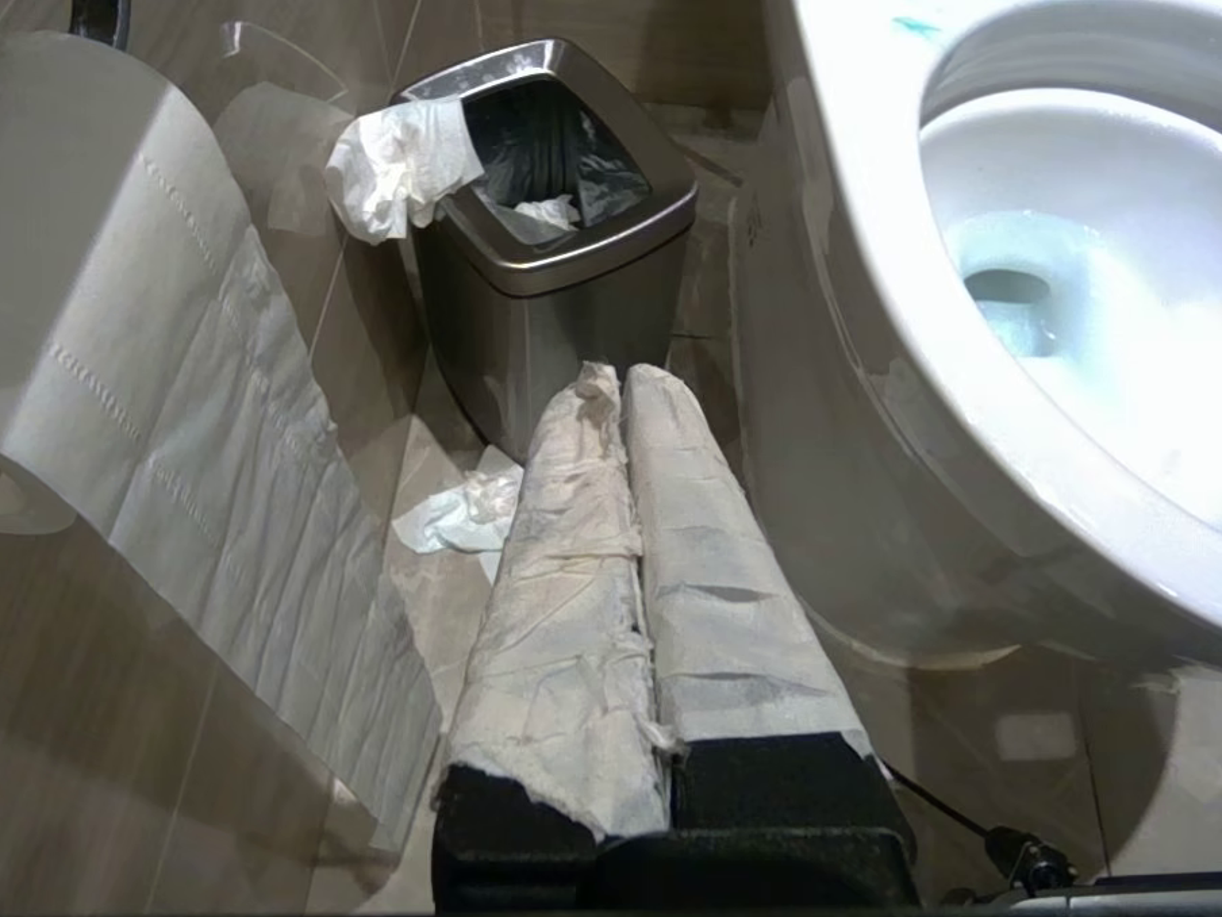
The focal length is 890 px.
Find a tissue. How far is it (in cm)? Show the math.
Position in the image: (403, 158)
Opposite edges: (329, 194), (472, 148)
Apparent size = √((472 − 329)² + (194 − 148)²) = 150 px
Actual size ≈ 10.6 cm
Depth = focal length × actual size / apparent size = 890 × 10.6 / 150 = 62.9 cm
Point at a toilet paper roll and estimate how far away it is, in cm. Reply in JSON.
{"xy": [42, 314], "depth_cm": 18.1}
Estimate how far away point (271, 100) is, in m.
0.513
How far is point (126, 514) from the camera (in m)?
0.207
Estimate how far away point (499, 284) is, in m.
0.625
